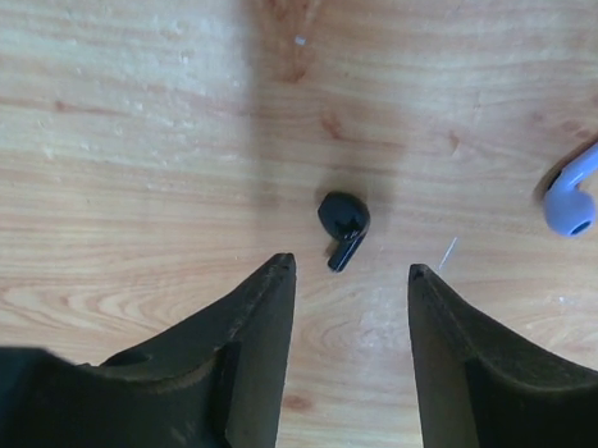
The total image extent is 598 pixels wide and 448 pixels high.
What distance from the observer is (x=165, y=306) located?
196mm

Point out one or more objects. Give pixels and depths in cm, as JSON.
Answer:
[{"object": "black earbud", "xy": [342, 229], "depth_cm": 16.1}]

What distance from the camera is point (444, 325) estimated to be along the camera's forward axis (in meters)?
0.091

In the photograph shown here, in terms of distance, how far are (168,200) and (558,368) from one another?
127 mm

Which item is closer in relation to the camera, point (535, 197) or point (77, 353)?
point (535, 197)

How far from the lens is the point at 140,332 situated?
0.206m

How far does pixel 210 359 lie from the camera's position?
0.076 meters

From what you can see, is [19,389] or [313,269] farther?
[313,269]

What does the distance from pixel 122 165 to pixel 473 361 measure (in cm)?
12.2

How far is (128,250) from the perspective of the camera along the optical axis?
17.9cm

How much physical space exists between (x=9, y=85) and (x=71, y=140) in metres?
0.021

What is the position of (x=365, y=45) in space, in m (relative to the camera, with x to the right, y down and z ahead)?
(0.018, -0.047, 0.130)

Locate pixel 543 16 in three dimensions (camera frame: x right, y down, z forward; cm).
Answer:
(6.3, -5.4, 12.2)

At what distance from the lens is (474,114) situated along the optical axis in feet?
0.460

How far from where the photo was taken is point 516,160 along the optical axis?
0.149 metres

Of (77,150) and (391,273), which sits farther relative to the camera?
(391,273)

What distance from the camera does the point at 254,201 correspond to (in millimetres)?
163
